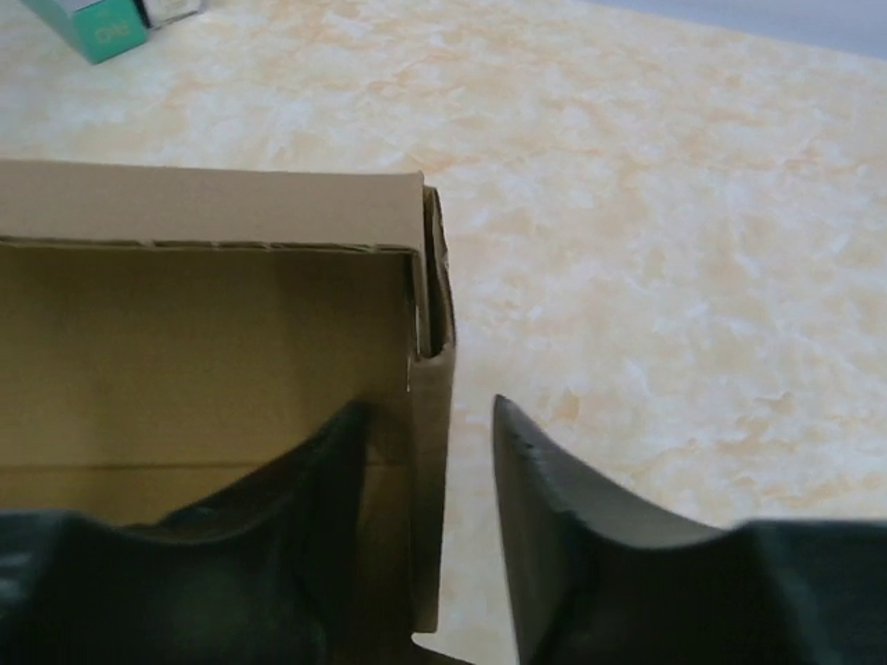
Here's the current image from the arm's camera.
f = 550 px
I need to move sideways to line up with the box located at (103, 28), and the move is 0.25 meters to the left.
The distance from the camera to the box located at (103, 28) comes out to 0.40 meters.
